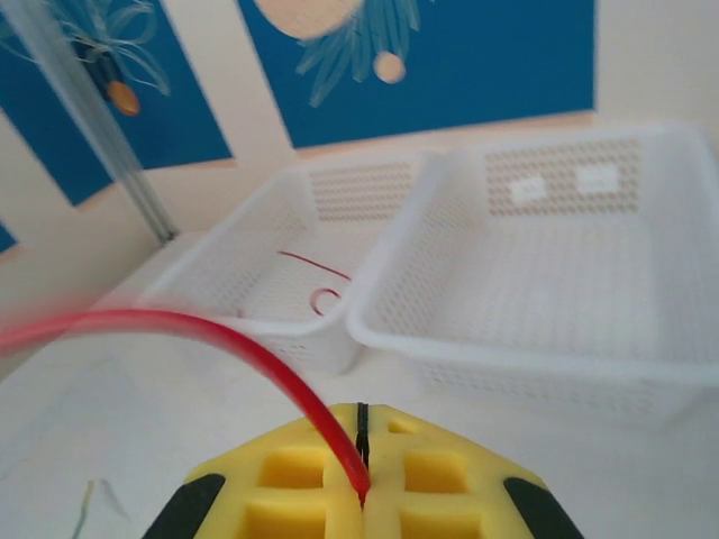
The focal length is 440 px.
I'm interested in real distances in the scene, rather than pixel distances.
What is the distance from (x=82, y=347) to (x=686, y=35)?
2.686 ft

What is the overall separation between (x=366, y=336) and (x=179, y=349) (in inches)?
13.37

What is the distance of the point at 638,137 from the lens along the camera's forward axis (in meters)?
0.465

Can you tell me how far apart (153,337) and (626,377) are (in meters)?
0.565

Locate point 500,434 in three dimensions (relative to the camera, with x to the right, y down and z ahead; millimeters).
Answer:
(113, 130, 347)

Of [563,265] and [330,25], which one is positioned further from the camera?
[330,25]

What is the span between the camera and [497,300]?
0.460m

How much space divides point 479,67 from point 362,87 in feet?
0.498

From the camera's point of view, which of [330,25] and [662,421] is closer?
[662,421]

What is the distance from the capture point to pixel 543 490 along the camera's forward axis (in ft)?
0.203

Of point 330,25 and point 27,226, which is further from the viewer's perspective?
point 27,226

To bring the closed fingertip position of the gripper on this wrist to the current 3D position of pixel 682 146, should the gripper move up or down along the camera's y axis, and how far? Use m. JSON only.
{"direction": "up", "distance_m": 0.153}

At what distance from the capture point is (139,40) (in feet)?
2.213

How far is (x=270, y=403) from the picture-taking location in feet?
1.457

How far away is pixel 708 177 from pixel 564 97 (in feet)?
0.591

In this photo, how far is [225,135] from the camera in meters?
0.722

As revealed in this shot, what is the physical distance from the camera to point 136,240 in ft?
2.945

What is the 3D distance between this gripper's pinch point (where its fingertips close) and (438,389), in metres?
0.306

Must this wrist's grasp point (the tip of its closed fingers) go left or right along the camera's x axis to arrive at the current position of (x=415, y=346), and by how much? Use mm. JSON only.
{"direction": "right", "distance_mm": 39}

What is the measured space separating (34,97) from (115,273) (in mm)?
328

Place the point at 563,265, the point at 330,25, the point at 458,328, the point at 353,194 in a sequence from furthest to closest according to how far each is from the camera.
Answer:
the point at 353,194 → the point at 330,25 → the point at 563,265 → the point at 458,328

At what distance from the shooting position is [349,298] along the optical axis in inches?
14.67

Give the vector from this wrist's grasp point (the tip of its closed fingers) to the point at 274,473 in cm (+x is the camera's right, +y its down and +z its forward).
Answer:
(-1.5, 0.0, -2.2)

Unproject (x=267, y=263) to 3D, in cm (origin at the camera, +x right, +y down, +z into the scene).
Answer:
(-12.6, -0.9, 62.6)

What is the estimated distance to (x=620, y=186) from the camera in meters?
0.493

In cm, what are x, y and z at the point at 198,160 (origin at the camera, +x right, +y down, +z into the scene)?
(-28.3, -19.5, 78.3)

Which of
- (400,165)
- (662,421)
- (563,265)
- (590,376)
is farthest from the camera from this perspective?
(400,165)
